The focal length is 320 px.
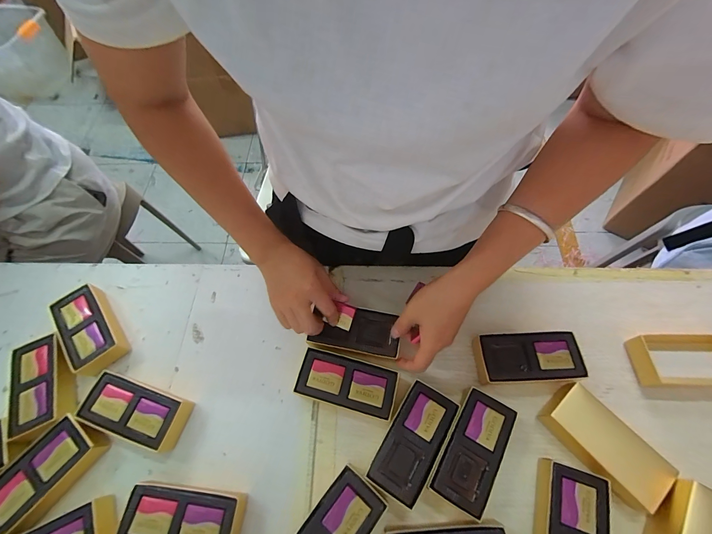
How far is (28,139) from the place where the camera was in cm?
66.3

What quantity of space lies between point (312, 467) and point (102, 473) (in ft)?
0.80

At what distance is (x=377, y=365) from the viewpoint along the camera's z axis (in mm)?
381

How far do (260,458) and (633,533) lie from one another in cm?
39.6

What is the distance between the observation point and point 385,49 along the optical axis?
7.37 inches

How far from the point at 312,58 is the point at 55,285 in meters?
0.54

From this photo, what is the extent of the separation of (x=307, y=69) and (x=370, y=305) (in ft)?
1.02

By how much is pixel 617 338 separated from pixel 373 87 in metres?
0.44

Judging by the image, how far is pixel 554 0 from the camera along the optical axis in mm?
145

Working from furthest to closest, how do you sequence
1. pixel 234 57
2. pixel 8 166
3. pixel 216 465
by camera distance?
pixel 8 166
pixel 216 465
pixel 234 57

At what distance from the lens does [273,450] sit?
373 mm

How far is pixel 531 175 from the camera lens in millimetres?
304

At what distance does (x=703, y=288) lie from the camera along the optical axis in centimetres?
43.7

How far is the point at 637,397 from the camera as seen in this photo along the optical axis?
1.242ft

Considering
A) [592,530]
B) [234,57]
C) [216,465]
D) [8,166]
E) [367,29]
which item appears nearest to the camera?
[367,29]

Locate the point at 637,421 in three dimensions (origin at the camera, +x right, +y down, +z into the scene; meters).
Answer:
(0.319, 0.175, 0.365)

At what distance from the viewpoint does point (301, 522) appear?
0.34m

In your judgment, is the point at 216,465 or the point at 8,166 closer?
the point at 216,465

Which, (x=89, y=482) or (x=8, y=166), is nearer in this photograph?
(x=89, y=482)

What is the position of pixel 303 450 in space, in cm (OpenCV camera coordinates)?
(-6.1, 21.2, 37.1)

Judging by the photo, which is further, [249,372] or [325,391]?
[249,372]

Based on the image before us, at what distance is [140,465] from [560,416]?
474mm

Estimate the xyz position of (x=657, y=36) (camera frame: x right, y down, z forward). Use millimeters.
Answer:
(155, -119, 166)
